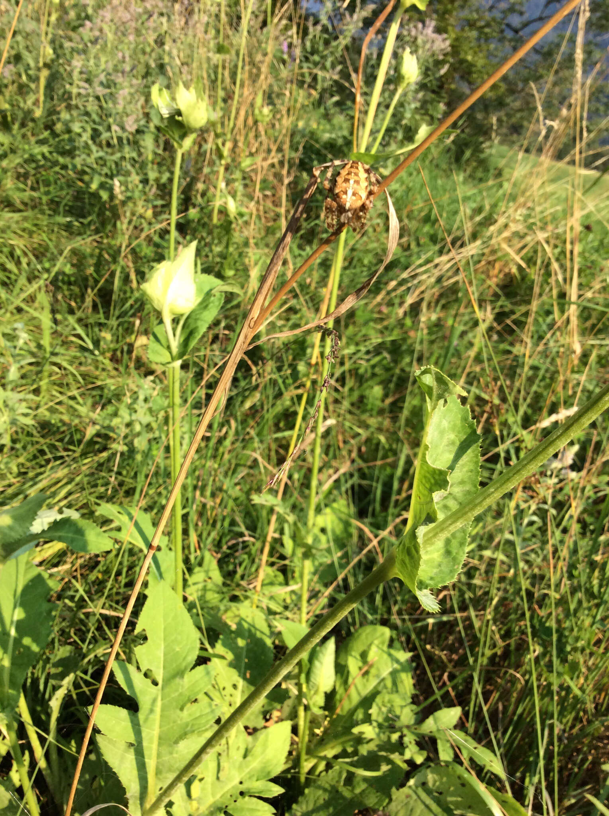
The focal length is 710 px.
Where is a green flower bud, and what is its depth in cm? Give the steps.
Location: (174, 284)
Endpoints: (161, 312), (193, 241)
Size in pixels = sqrt((193 - 161)^2 + (312 - 241)^2) = 78 px
Real size ≈ 3.4 cm
Distance from the camera = focal length * real size / size in pixels = 710 * 3.4 / 78 = 30.9 cm
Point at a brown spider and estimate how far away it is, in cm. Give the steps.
Location: (350, 196)
Endpoints: (333, 232), (361, 162)
Size in pixels = sqrt((361 - 333)^2 + (232 - 162)^2) = 75 px
Real size ≈ 2.3 cm
Distance from the camera = focal length * real size / size in pixels = 710 * 2.3 / 75 = 21.8 cm
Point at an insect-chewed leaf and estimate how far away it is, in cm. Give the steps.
Location: (440, 489)
Endpoints: (428, 609), (450, 381)
Size in pixels = sqrt((450 - 428)^2 + (609 - 381)^2) = 229 px
Real size ≈ 6.6 cm
Distance from the camera = focal length * real size / size in pixels = 710 * 6.6 / 229 = 20.5 cm
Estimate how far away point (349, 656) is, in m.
0.419
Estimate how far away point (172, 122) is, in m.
0.385
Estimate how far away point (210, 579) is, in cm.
43.8
